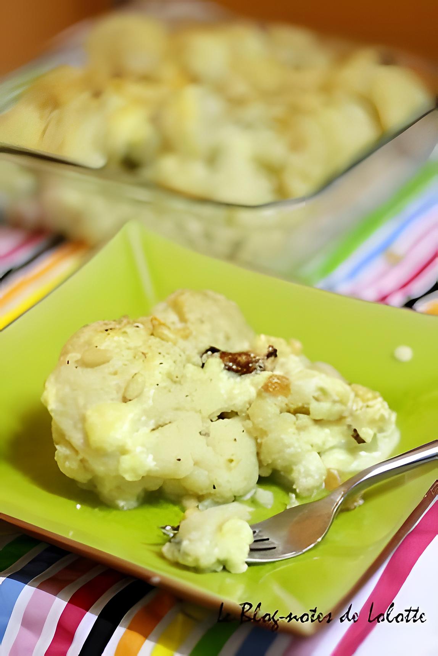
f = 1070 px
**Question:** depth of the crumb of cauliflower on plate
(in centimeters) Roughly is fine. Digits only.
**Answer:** 33

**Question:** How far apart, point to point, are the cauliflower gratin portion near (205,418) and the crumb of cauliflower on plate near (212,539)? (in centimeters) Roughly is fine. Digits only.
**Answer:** 5

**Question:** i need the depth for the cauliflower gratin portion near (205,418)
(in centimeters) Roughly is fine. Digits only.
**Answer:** 37

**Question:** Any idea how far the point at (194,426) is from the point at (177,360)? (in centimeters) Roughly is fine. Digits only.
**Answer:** 3

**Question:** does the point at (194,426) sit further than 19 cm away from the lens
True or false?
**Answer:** True.

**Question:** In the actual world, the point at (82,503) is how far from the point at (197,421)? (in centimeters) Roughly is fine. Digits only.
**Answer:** 5

